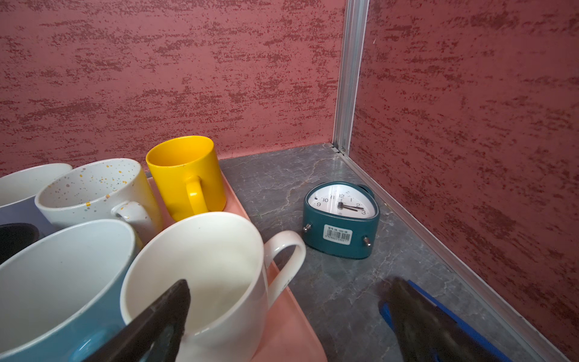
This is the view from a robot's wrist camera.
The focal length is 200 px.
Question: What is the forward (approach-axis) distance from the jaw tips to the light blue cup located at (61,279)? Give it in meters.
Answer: 0.040 m

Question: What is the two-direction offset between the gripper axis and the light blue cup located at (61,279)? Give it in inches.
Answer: Left 6.3 in; down 1.6 in

